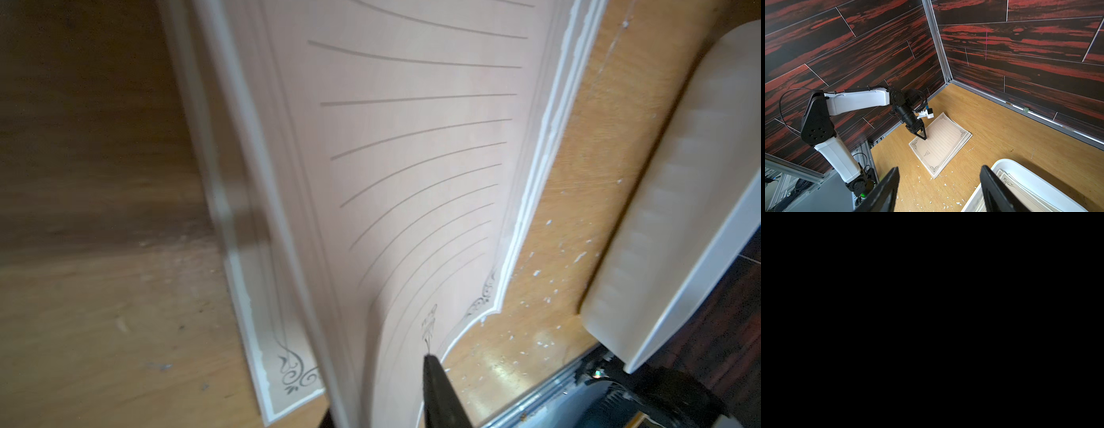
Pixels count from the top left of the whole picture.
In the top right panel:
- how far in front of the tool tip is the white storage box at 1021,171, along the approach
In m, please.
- 0.197 m.
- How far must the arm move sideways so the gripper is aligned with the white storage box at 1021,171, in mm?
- 275 mm to the right.
